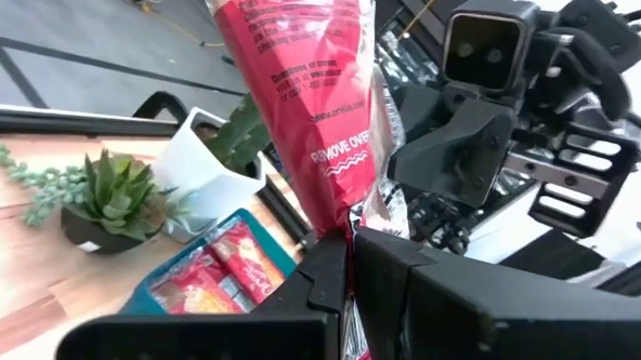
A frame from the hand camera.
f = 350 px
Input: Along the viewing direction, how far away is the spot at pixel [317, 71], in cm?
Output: 10.7 cm.
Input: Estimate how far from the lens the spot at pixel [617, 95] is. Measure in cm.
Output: 19.3 cm.
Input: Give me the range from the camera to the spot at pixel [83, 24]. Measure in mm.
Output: 2569 mm.
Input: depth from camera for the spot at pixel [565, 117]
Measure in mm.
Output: 196 mm.
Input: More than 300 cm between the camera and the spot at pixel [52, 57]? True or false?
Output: False.
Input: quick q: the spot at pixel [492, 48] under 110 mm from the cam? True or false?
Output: False.
